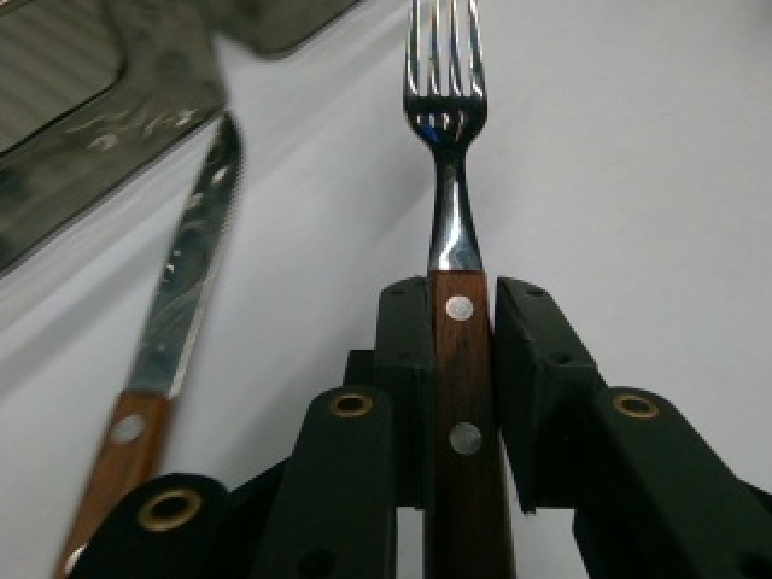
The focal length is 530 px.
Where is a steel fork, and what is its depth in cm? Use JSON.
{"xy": [445, 109], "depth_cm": 14.1}
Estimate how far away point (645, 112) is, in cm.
20.7
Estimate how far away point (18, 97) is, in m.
0.129
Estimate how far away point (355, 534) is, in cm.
4.9
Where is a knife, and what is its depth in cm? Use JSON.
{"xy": [138, 418], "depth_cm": 12.5}
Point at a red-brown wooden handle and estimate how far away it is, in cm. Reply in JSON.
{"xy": [469, 551], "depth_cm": 7.6}
